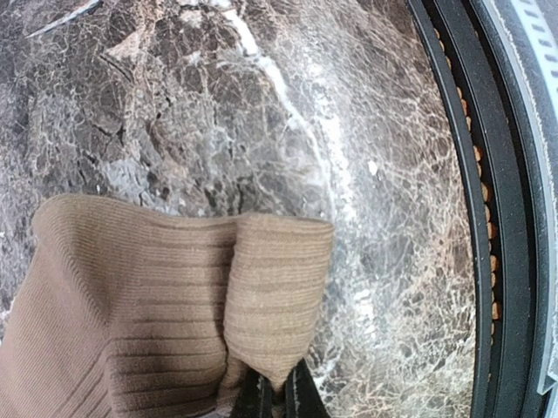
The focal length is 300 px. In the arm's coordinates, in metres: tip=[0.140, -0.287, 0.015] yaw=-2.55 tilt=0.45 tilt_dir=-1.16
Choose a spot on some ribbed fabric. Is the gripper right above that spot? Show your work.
Ribbed fabric: at (115, 333)
Going straight down, the gripper lands at: (279, 368)
Error right in the image ~ -0.056 m
Error up in the image ~ 0.014 m
Image right, in the arm's axes = (cos(yaw), sin(yaw)) = (cos(-2.55), sin(-2.55)) = (-0.830, -0.558)
Image up, in the arm's axes = (-sin(yaw), cos(yaw)) = (0.558, -0.830)
Move = error right * image right + error up * image up = -0.056 * (-0.830, -0.558) + 0.014 * (0.558, -0.830) = (0.054, 0.020) m
Goal = tip + move = (0.140, -0.287) + (0.054, 0.020) = (0.194, -0.267) m
Distance to move = sqrt(0.054**2 + 0.020**2) = 0.058 m
Lined up (within 0.02 m)? 0.058 >= 0.02, so no
